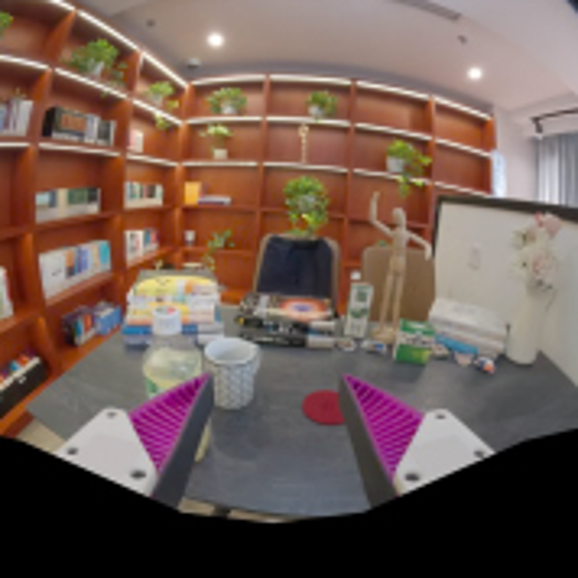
Need depth of pixel (472,401) from the camera.

about 0.43 meters

From the camera, how far is pixel (491,293)?

about 0.89 meters

Judging by depth only, is pixel (66,352) nearer to the viewer than pixel (433,141)? Answer yes or no.

yes

Is pixel (144,170) at less than 3.3 meters from the camera? Answer yes or no.

yes

